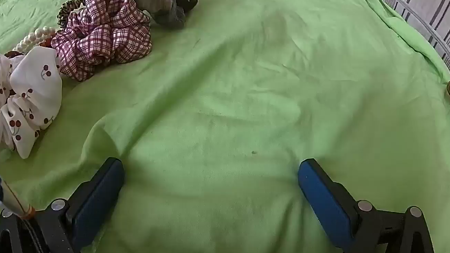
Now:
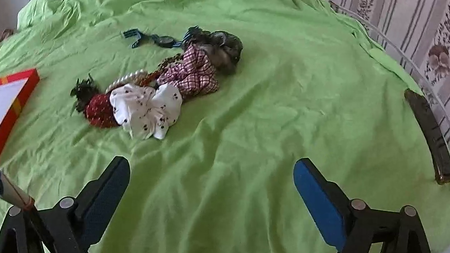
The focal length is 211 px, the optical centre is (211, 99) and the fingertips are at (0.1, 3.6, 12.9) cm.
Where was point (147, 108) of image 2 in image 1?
[5, 98]
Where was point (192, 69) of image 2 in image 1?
[99, 17]
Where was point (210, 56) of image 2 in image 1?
out of view
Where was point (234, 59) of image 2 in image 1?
[185, 2]
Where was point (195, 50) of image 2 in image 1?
out of view
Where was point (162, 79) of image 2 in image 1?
[56, 39]
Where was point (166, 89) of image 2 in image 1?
[29, 57]
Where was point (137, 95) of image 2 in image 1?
out of view
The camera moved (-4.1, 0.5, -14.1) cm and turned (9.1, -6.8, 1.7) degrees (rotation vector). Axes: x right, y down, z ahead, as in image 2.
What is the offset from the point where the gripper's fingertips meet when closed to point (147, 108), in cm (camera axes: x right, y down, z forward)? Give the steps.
Same point in image 1: (5, 98)
Lens distortion: too large to triangulate
Estimated depth ≈ 22.9 cm
Right of the camera ≈ -7.2 cm
Down from the camera ≈ 1.0 cm
From the fingertips = (right, down, depth) - fingertips = (-7.2, 1.0, 22.9) - (0.1, 3.6, 12.9) = (-7.3, -2.6, 10.0) cm
If I closed now, would that point be between the fingertips? no
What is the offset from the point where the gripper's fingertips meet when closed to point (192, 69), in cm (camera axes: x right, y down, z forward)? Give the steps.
Same point in image 1: (99, 17)
Lens distortion: too large to triangulate
Estimated depth ≈ 28.6 cm
Right of the camera = (x - centre x) * depth / focal length = (192 - 211) * 28.6 / 211 = -2.6 cm
Down from the camera = (y - centre y) * depth / focal length = (69 - 99) * 28.6 / 211 = -4.1 cm
From the fingertips = (right, down, depth) - fingertips = (-2.6, -4.1, 28.6) - (0.1, 3.6, 12.9) = (-2.7, -7.7, 15.7) cm
If I closed now, would that point be between the fingertips? no
